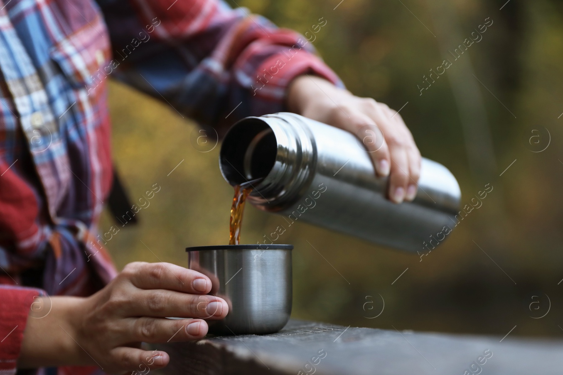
Question: What's the distance to the cup rim at pixel (241, 247) from the camera position (cm)? Tell me briefly.
Answer: Estimated at 52.3 centimeters.

Question: Tell me the distance from the viewpoint to the surface at (169, 309). Give it in cm. Tell me briefly.
Answer: About 51.5 centimeters from the camera.

Question: Quick one: depth of the silver metal cup at pixel (248, 284) (cm)? Answer in a sentence.
Answer: I'd estimate 52.8 centimeters.

Question: Give me the depth of the metallic thermos at pixel (335, 182). Give it in cm. Answer in a sentence.
Answer: The camera is 61.2 centimeters from the metallic thermos at pixel (335, 182).

Question: Which is at less depth: the surface at (72, 241) or the surface at (48, 307)? Tell me briefly.
Answer: The surface at (48, 307), by the look of it.

Question: How far off is the silver metal cup at pixel (248, 284) from the cup rim at pixel (241, 247) (cm)? Tell me briefly.
Answer: Looks like 2.4 centimeters.

